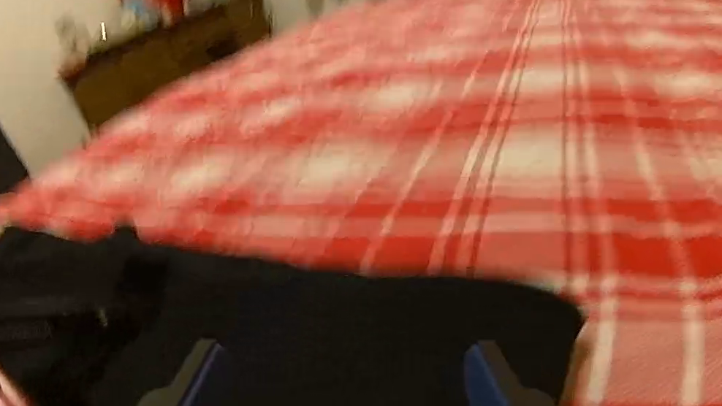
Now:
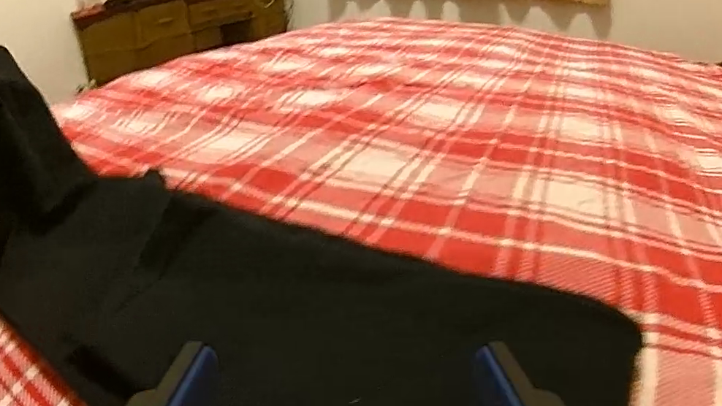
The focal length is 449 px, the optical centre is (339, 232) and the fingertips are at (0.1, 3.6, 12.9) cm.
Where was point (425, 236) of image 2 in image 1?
[365, 239]
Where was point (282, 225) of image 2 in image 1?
[226, 256]
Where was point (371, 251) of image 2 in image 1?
[302, 267]
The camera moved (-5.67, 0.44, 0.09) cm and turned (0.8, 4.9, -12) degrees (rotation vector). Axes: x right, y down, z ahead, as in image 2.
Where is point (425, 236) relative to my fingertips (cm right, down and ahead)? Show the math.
Same point in image 1: (365, 239)
Lens distortion: small
With the camera's turn undone = (365, 239) rotated by (-0.8, -4.9, 12) degrees = (324, 246)
Shift in x = 324 − 425 = -101 px
Pixels from centre = 324 − 339 = -15 px
Depth = (focal length × move right − pixels from centre × move ahead) ÷ shift = (449 × (-5.67) − (-15) × 0.09) ÷ (-101) = (-2545.83 − (-1.35)) ÷ (-101) = -2544.48 ÷ (-101) = 25.2 cm
Right of the camera = (x − centre x) × depth ÷ focal length = (425 − 339) × 25.2 ÷ 449 = 4.8 cm
Down from the camera = (y − centre y) × depth ÷ focal length = (236 − 232) × 25.2 ÷ 449 = 0.2 cm
From the fingertips = (right, down, depth) − fingertips = (4.8, 0.2, 25.2) − (0.1, 3.6, 12.9) = (4.7, -3.4, 12.3) cm
Between the fingers? no
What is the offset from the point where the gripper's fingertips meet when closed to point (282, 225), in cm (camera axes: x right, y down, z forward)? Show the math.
Same point in image 1: (226, 256)
Lens distortion: small
With the camera's turn undone = (226, 256) rotated by (-0.8, -4.9, 12) degrees = (181, 234)
Shift in x = 181 − 282 = -101 px
Pixels from centre = 181 − 339 = -158 px
Depth = (focal length × move right − pixels from centre × move ahead) ÷ shift = (449 × (-5.67) − (-158) × 0.09) ÷ (-101) = (-2545.83 − (-14.22)) ÷ (-101) = -2531.61 ÷ (-101) = 25.1 cm
Right of the camera = (x − centre x) × depth ÷ focal length = (282 − 339) × 25.1 ÷ 449 = -3.2 cm
Down from the camera = (y − centre y) × depth ÷ focal length = (225 − 232) × 25.1 ÷ 449 = -0.4 cm
From the fingertips = (right, down, depth) − fingertips = (-3.2, -0.4, 25.1) − (0.1, 3.6, 12.9) = (-3.3, -4.0, 12.2) cm
Between the fingers? no
